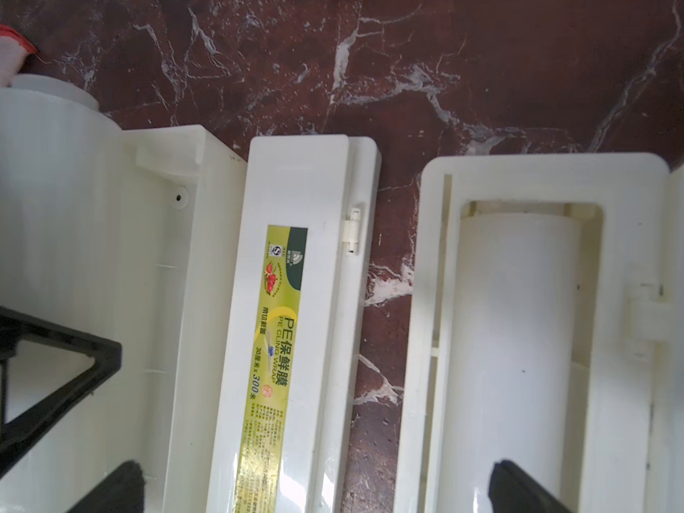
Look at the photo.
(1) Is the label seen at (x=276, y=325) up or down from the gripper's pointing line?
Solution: down
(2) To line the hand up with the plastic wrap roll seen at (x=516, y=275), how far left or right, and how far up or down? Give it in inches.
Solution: right by 3.5; up by 0.7
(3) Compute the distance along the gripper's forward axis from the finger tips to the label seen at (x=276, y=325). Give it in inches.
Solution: 5.4
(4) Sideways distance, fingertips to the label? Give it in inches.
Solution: left by 1.1
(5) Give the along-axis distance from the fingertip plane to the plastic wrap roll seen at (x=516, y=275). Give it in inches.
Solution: 3.2
